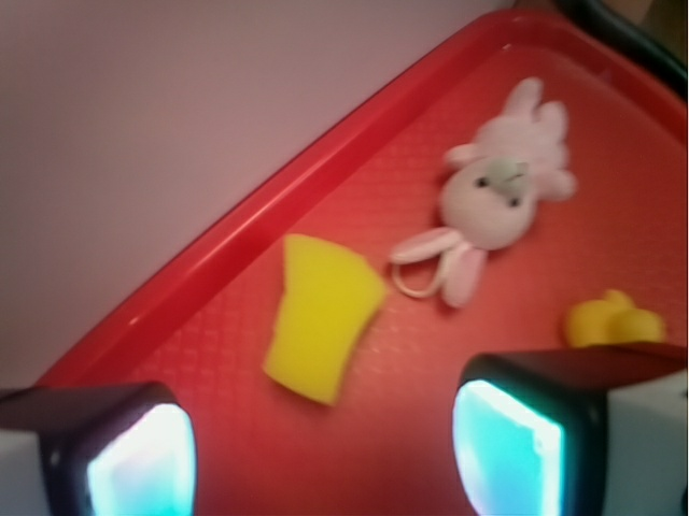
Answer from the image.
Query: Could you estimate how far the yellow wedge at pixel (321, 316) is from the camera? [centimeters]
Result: 13.9
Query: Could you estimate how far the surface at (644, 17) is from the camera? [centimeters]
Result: 18.8
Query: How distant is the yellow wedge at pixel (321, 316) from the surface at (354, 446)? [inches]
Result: 2.1
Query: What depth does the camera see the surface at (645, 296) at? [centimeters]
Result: 15.6
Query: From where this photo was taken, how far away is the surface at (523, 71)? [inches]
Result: 8.0
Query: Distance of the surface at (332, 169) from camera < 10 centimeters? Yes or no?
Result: No
